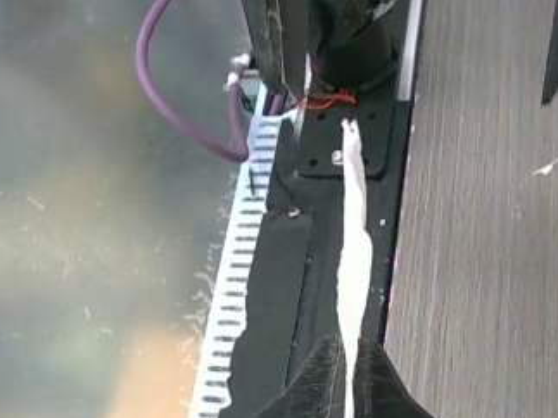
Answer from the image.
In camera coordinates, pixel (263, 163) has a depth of 21 inches.
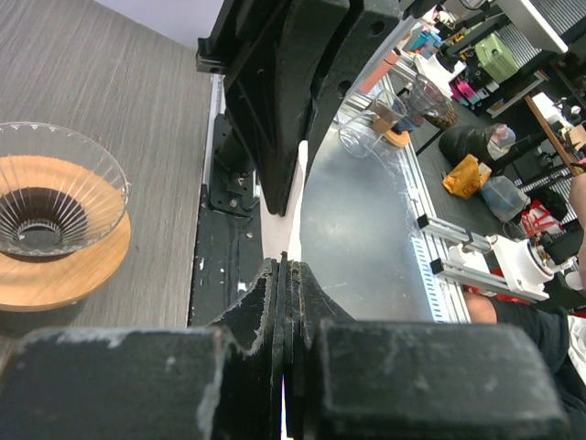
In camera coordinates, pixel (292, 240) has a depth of 7 inches.
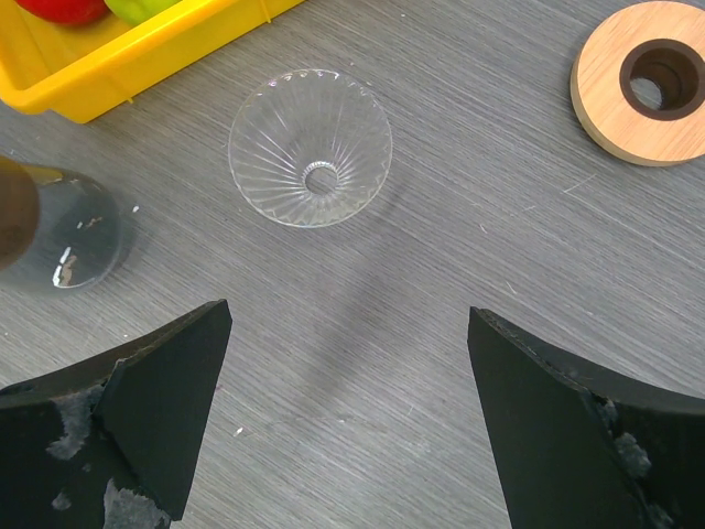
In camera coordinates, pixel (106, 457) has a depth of 3 inches.
